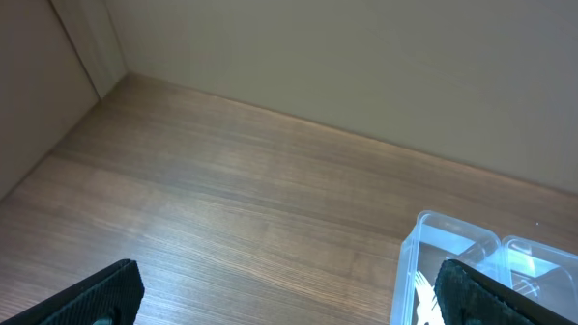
Question: The spot at (104, 257) — depth? Measure in cm. Answer in JSON.
Answer: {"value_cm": 52.0}

Question: The spot at (197, 66) — depth? Measure in cm. Answer in JSON.
Answer: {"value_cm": 71.9}

Question: The spot at (5, 185) — depth? Measure in cm. Answer in JSON.
Answer: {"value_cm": 56.4}

Question: The spot at (14, 68) — depth? Measure in cm. Answer in JSON.
Answer: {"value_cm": 52.4}

Question: The spot at (361, 189) — depth? Measure in cm. Answer in JSON.
Answer: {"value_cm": 64.2}

